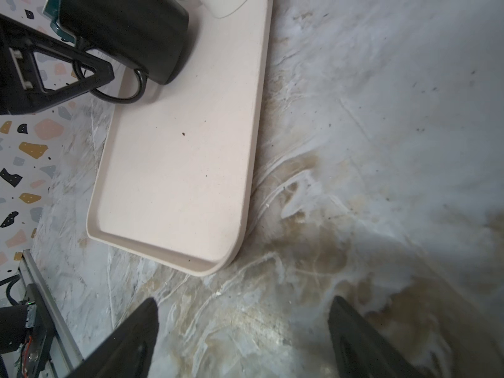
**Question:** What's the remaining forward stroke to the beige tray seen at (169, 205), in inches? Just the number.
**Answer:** 4.3

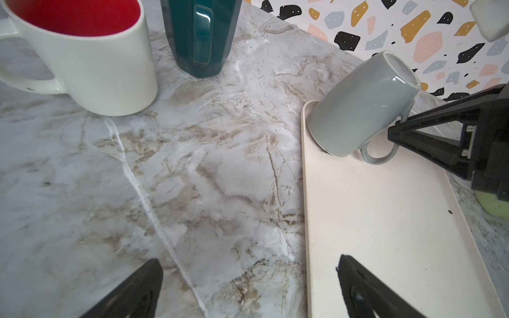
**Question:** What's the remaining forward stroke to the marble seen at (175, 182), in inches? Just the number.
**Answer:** 3.6

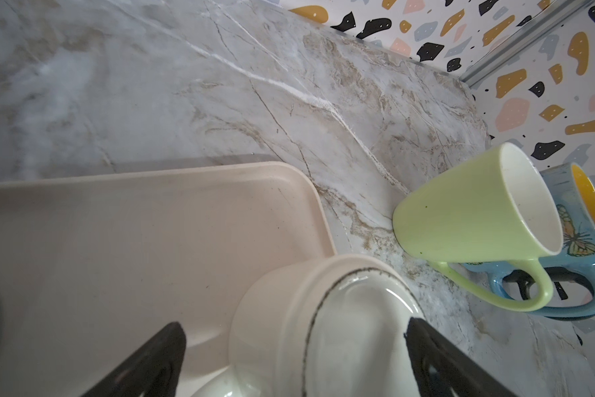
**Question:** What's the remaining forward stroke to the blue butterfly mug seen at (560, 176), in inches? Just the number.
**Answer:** 4.7

